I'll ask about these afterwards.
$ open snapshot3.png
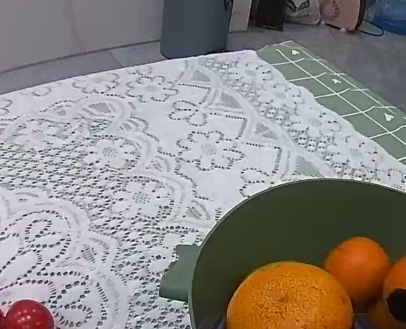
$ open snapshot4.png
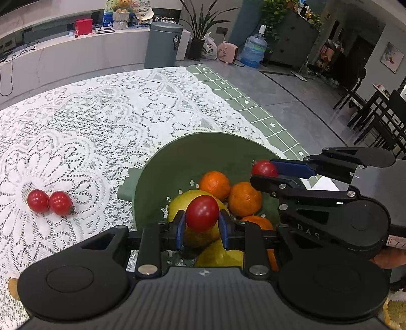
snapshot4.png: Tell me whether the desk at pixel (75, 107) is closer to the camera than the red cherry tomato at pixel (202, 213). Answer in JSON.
{"result": false}
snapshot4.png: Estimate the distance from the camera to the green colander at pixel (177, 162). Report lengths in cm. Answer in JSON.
{"result_cm": 21.2}
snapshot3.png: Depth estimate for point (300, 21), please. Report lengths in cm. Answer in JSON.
{"result_cm": 204.1}
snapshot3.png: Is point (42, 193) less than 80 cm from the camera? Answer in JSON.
{"result": true}
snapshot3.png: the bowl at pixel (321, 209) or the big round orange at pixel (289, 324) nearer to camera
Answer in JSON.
{"result": "big round orange"}
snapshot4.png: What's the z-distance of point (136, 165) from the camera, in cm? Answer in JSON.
{"result_cm": 26.4}
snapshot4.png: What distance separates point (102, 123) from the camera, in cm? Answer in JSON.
{"result_cm": 29.9}
